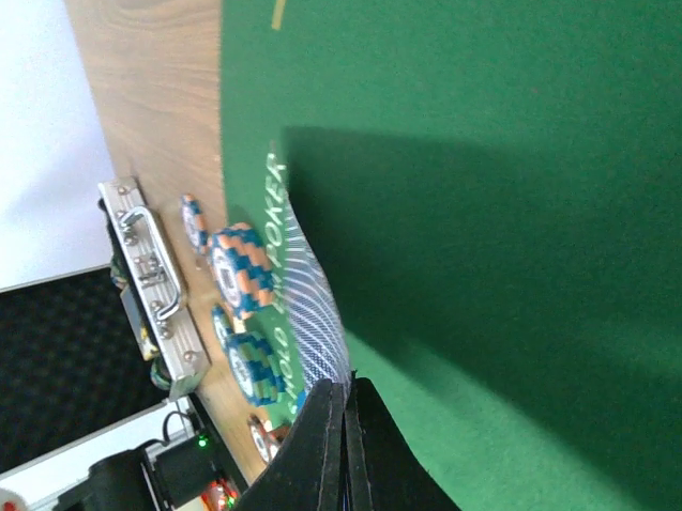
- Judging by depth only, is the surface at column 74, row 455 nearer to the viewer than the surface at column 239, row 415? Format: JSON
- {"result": false}
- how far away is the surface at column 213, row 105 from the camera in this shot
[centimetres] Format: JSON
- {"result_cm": 17.9}
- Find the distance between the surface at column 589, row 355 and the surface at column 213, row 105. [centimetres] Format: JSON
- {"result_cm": 16.7}
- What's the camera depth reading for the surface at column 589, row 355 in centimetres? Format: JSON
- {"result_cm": 6.8}
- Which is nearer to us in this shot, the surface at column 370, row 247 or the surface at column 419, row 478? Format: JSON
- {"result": "surface at column 419, row 478"}
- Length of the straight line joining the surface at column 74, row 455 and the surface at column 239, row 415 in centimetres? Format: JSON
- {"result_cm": 53.5}
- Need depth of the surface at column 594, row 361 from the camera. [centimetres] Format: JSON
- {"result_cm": 6.7}
